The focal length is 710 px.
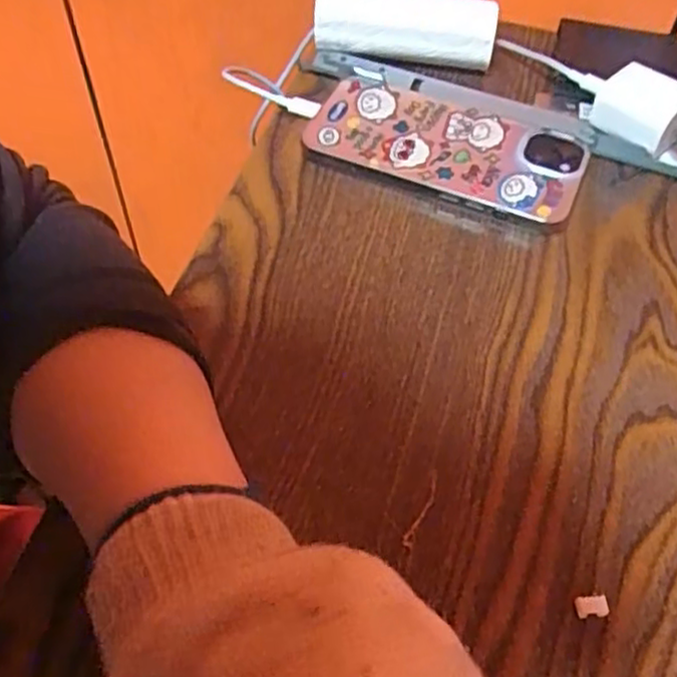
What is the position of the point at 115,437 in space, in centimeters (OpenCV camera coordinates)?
(-7.8, 3.5, 25.2)

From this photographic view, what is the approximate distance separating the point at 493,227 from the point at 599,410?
0.11 metres

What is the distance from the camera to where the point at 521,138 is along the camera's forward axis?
1.248 ft

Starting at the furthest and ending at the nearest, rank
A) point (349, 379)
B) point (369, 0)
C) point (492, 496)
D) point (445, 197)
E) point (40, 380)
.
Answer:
point (369, 0), point (445, 197), point (349, 379), point (492, 496), point (40, 380)

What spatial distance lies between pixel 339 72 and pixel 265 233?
0.13 meters

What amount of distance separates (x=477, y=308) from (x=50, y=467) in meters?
0.19

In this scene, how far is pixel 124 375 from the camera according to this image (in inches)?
9.67

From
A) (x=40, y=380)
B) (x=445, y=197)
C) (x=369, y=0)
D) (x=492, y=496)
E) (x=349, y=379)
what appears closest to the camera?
(x=40, y=380)

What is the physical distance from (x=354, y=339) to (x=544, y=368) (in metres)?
0.08

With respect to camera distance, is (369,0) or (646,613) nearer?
(646,613)

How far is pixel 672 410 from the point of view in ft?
0.96

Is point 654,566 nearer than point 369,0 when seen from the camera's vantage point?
Yes

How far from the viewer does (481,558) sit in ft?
0.83

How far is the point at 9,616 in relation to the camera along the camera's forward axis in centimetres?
23.3

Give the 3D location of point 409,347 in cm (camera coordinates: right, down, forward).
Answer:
(3.1, 0.4, 31.0)

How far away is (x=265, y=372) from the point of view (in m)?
0.30

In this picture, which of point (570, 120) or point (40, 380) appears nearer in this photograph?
point (40, 380)

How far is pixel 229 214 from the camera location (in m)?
0.35

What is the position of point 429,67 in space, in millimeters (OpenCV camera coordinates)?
(53, -154, 416)

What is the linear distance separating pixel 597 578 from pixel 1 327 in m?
0.23

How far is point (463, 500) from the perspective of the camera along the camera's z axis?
26.8 centimetres

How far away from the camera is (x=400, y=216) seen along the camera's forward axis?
1.163ft

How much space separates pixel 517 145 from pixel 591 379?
141mm
